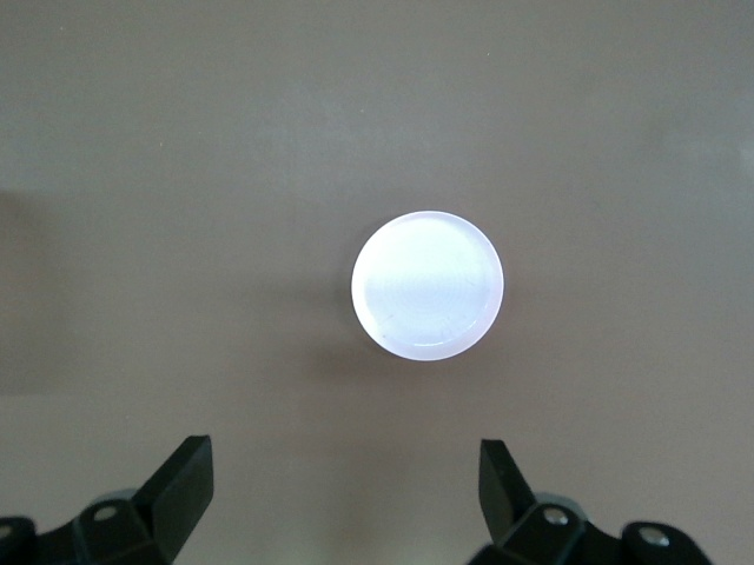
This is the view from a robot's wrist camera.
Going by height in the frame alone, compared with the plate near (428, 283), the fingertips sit lower.
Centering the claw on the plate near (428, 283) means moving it 75mm to the right and 14mm up.
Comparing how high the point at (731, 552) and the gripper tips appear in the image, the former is lower.
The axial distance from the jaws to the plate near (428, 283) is 407mm.
